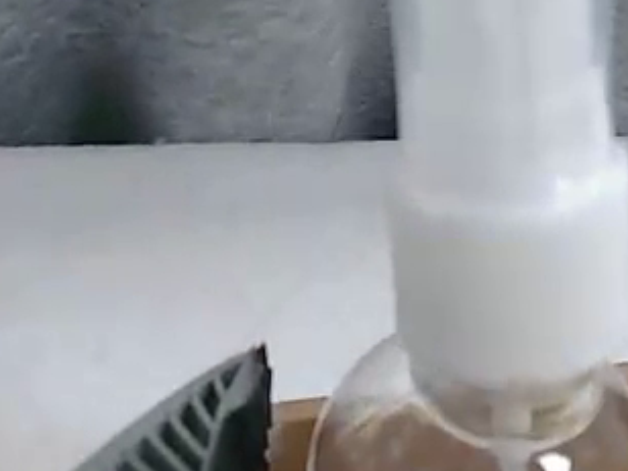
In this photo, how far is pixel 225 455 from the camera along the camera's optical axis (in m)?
0.11

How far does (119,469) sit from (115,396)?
146 millimetres

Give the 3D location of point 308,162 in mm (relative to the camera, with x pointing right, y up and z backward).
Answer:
(-2, 27, -335)

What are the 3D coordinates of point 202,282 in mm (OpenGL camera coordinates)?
(-34, -14, -279)

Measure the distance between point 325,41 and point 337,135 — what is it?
41mm

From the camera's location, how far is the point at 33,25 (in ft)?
1.08

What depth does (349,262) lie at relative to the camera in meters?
0.29

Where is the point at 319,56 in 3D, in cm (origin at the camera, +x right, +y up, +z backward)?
(0.2, 6.7, -34.2)

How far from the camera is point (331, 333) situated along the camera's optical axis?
0.868 ft

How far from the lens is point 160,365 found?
9.99 inches

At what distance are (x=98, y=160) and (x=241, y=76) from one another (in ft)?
0.20

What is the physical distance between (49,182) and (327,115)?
0.11 metres

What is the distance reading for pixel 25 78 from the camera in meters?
0.34

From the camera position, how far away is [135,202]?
30.8cm

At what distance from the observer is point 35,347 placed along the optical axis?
0.854 feet

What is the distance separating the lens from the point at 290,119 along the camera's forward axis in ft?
1.16

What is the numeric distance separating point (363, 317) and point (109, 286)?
7.7 centimetres
